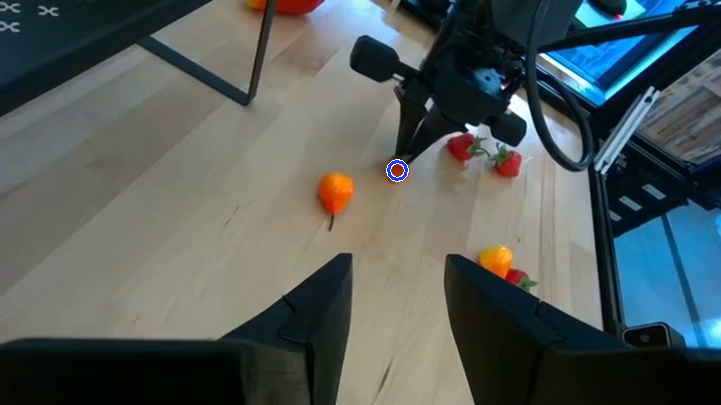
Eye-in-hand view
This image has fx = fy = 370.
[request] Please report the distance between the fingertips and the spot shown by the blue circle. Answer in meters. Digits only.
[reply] 0.282
